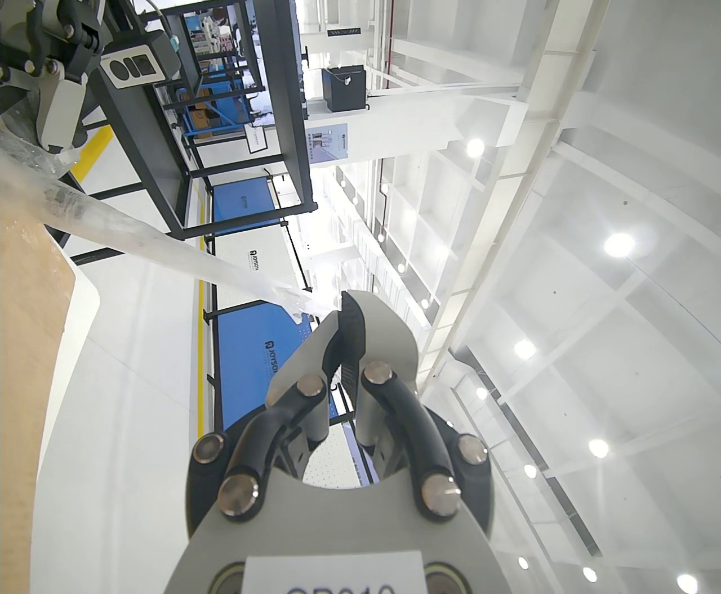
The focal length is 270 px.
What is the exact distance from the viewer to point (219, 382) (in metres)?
2.357

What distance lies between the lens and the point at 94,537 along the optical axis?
0.929m

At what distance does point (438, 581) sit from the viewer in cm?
4.9

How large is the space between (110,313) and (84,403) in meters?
0.504

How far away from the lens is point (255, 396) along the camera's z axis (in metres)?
2.309

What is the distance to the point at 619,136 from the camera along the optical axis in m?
2.057

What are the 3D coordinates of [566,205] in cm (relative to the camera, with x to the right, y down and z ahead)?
(225.4, -102.2, 265.9)

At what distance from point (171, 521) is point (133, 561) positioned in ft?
1.190

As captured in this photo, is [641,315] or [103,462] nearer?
[103,462]

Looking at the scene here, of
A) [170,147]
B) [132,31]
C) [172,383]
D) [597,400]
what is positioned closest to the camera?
[132,31]

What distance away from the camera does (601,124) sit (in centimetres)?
214.6

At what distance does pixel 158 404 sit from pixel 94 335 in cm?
57.2

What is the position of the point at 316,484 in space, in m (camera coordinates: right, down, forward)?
(-0.226, 1.250, 1.892)

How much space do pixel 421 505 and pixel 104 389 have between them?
5.539 ft

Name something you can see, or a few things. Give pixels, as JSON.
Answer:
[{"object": "tape strip", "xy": [145, 243]}]

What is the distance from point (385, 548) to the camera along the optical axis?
51 mm

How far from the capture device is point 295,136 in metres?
0.600

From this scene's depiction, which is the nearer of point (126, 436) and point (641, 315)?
point (126, 436)
